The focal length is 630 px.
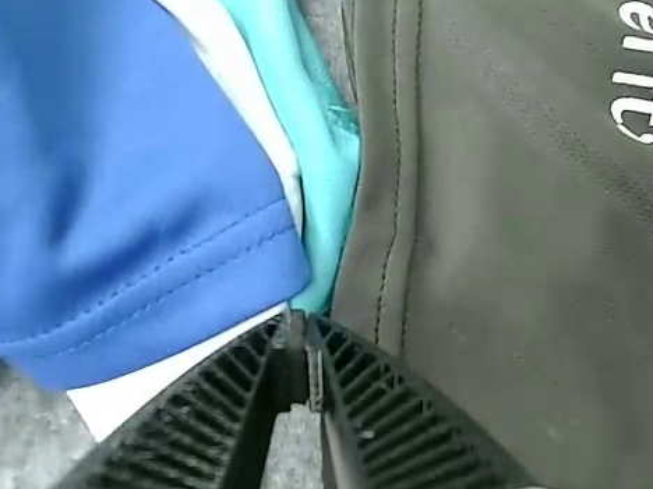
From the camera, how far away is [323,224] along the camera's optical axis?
0.131 m

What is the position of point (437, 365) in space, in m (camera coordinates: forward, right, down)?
(0.132, 0.023, 0.025)

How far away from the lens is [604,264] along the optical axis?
0.139 m

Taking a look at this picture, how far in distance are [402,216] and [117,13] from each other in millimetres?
72

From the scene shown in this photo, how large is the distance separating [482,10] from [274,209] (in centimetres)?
7.5

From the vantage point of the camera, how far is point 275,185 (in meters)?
0.122

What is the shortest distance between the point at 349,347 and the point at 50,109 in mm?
70

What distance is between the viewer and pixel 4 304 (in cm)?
11.8

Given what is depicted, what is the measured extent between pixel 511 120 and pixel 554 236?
28 millimetres

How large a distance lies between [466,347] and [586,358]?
0.026m

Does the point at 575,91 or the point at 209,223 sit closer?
the point at 209,223

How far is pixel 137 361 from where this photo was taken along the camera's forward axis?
127 millimetres

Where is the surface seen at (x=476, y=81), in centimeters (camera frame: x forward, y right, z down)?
(14.5, 3.5, -3.8)

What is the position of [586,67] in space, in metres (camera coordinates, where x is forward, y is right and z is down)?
(0.152, 0.063, -0.043)

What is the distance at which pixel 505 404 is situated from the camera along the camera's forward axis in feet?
0.436

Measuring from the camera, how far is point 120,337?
0.124m

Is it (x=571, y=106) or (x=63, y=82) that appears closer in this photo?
(x=63, y=82)

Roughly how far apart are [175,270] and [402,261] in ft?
0.150

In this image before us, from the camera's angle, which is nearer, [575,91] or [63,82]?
[63,82]

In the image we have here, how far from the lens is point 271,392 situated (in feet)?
0.363

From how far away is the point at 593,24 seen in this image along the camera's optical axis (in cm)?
15.4
